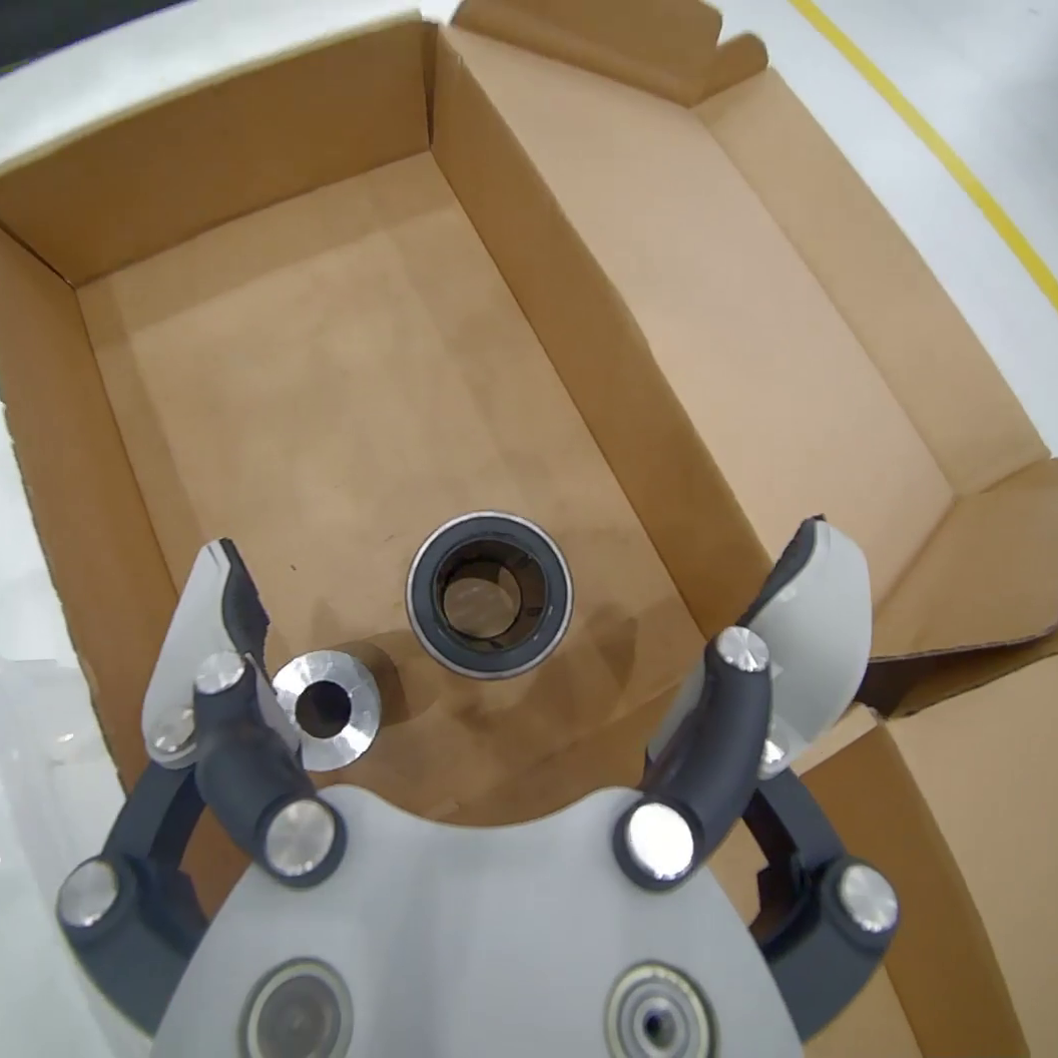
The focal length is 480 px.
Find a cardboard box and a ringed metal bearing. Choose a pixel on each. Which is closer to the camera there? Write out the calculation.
Cardboard box: at (560, 266), depth ≈ 19.7 cm
Ringed metal bearing: at (484, 549), depth ≈ 16.6 cm
Depths: 16.6 < 19.7
Closer: ringed metal bearing
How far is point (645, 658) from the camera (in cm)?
21.1
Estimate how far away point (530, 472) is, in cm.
22.6
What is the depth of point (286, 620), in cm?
20.9
